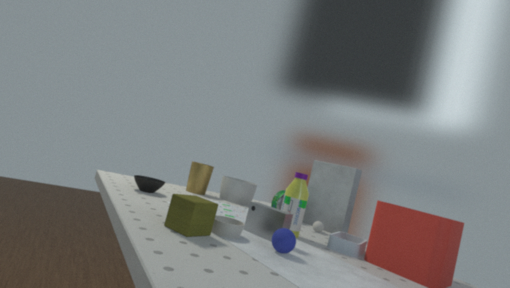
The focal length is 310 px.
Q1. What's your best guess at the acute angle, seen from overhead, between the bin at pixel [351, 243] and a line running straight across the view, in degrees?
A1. 61

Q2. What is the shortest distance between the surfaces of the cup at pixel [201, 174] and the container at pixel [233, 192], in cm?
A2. 4.0

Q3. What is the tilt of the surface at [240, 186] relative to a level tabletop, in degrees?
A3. 88

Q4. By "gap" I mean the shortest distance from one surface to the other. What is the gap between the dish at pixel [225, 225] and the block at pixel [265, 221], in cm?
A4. 4.9

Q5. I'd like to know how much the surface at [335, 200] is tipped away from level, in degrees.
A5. 90

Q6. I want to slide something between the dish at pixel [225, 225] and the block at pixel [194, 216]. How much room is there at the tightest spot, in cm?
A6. 1.6

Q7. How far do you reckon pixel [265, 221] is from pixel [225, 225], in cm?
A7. 10.6

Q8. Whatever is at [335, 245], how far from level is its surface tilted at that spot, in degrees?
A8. 90

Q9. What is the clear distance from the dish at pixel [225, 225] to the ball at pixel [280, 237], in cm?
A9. 5.7

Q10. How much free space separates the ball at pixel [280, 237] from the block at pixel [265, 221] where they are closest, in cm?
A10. 3.3

